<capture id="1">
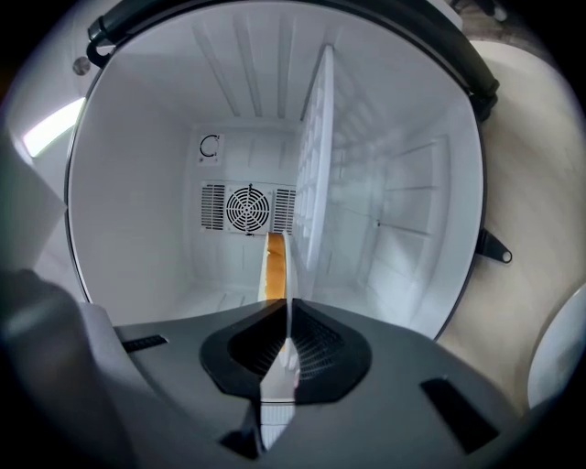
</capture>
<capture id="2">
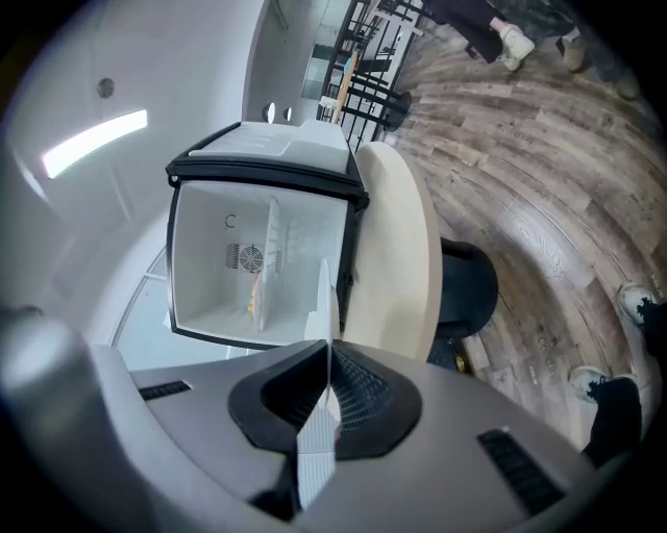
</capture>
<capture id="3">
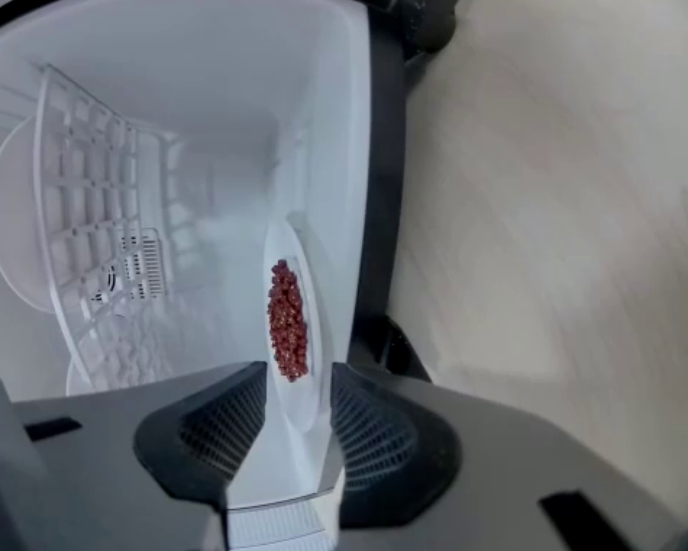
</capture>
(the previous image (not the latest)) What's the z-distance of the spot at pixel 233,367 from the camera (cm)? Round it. Approx. 6cm.
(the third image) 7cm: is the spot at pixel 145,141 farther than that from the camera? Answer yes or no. Yes.
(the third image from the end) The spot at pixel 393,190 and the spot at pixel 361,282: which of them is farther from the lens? The spot at pixel 361,282.
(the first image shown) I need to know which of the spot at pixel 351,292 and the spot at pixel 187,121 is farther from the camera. The spot at pixel 351,292.
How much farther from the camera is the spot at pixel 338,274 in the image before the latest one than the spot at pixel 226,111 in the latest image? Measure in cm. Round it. 22cm.
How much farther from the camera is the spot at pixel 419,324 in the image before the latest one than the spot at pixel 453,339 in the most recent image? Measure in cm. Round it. 5cm.
